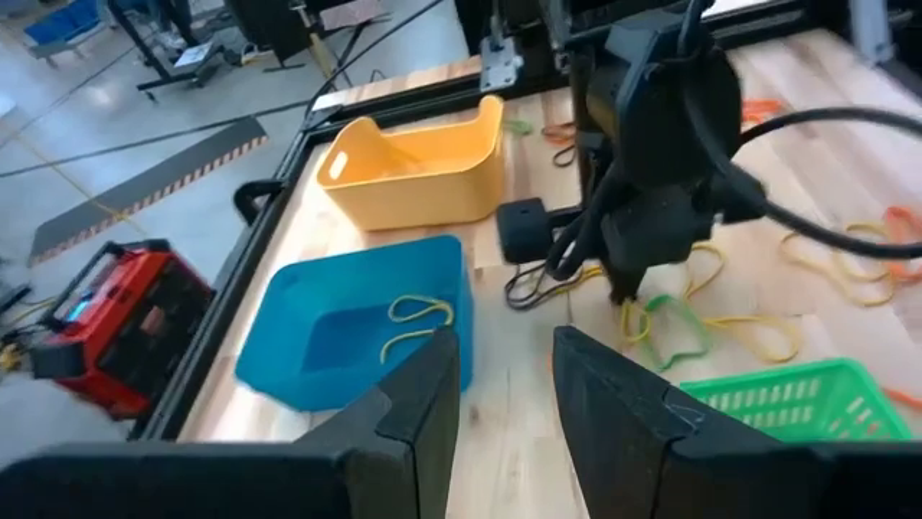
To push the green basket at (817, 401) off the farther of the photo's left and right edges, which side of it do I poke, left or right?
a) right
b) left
a

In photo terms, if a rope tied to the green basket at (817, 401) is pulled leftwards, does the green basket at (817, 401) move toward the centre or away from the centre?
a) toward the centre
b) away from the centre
a

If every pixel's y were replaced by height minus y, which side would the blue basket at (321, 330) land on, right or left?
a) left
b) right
a

